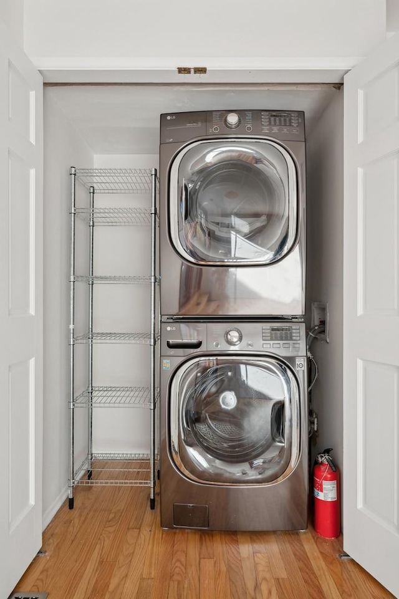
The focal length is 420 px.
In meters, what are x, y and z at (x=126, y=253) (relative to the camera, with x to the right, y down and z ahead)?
(-0.49, -0.31, 2.84)

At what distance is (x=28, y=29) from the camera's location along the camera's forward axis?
5.60 ft

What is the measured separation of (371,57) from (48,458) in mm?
2202

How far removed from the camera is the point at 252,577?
1617 mm

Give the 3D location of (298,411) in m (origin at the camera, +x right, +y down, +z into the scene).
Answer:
(0.44, 0.50, 1.88)

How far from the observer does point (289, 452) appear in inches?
74.0

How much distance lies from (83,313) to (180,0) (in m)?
1.69

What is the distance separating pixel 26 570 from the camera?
1.64m

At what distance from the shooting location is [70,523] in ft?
6.61

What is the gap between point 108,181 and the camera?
2.74 m

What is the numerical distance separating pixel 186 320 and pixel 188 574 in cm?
102

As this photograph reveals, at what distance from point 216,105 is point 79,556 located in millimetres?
2170

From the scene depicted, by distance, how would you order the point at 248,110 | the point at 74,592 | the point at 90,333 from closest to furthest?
1. the point at 74,592
2. the point at 248,110
3. the point at 90,333

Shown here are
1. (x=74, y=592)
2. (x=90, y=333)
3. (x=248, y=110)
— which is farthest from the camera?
(x=90, y=333)

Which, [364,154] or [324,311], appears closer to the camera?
[364,154]

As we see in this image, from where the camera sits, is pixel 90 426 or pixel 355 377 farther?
pixel 90 426

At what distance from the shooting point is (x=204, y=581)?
62.6 inches

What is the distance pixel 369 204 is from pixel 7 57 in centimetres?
141

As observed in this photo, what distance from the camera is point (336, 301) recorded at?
1976 mm

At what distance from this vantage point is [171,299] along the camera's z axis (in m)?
1.92

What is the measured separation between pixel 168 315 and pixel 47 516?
111 centimetres

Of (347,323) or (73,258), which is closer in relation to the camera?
(347,323)

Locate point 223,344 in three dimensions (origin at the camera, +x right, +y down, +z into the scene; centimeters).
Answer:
(11, 20, 189)
